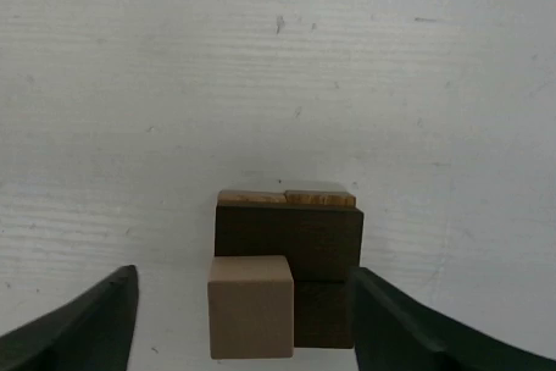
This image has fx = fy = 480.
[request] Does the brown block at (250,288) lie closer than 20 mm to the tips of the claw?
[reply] Yes.
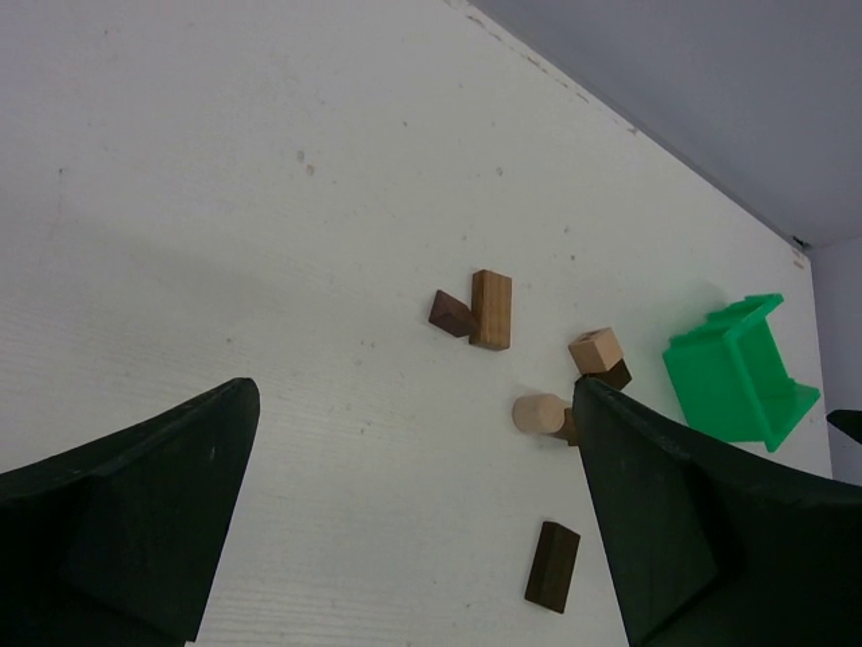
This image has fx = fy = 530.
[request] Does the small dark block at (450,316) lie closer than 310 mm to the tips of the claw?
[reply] Yes.
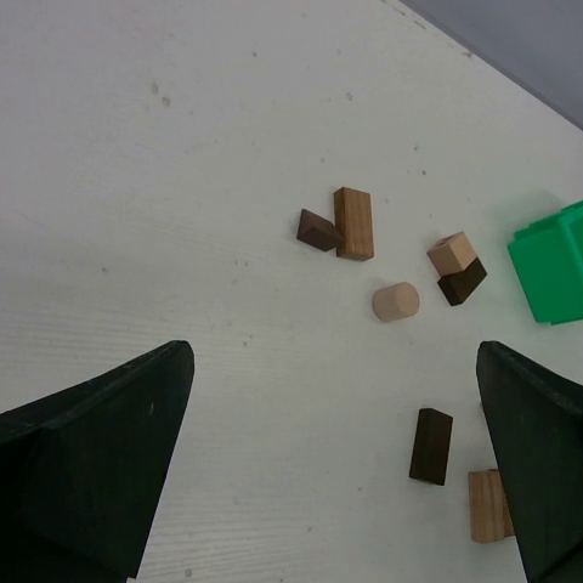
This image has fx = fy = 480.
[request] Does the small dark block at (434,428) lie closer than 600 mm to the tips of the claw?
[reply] Yes.
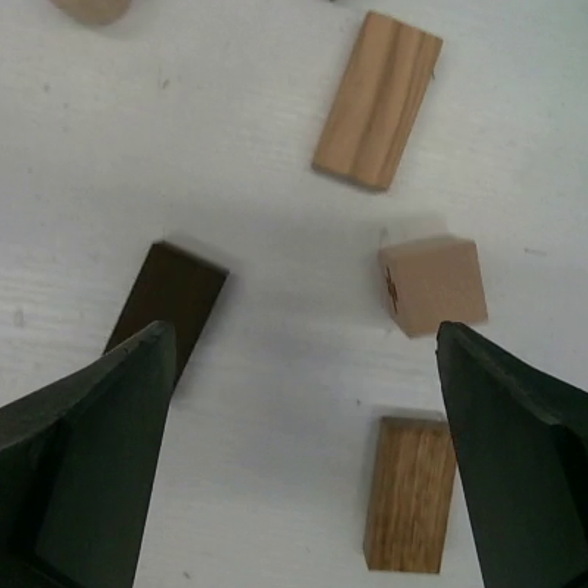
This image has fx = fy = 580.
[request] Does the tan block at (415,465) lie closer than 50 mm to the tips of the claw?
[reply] No.
